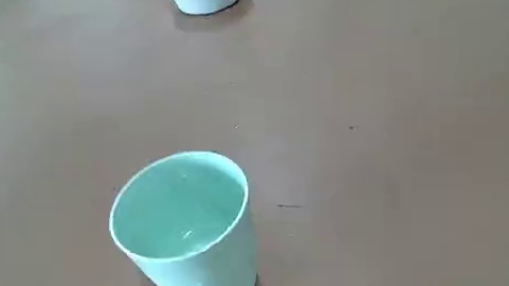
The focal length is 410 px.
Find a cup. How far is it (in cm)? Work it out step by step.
Location: (178, 219)
Opposite edges: (142, 171), (255, 283)
Span in pixels = √((255 − 142)² + (283 − 171)²) = 159 px
True span ≈ 9.8 cm
Distance from the camera = focal length × true span / span in pixels = 410 × 9.8 / 159 = 25.3 cm
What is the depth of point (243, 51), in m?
0.497
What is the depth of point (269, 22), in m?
0.540
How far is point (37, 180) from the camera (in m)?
0.394
